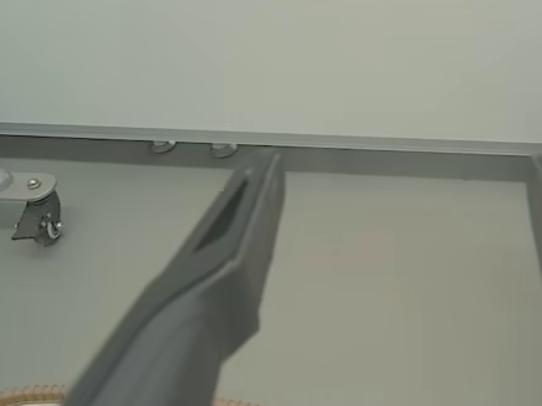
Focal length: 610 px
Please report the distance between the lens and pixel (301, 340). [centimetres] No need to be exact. 65 cm
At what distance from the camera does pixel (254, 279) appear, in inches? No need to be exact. 4 in
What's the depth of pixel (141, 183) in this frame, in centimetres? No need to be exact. 88 cm
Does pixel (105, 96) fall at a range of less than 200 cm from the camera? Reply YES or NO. YES
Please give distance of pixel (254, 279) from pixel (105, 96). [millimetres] 766 mm
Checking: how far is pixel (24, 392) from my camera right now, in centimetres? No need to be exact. 48 cm
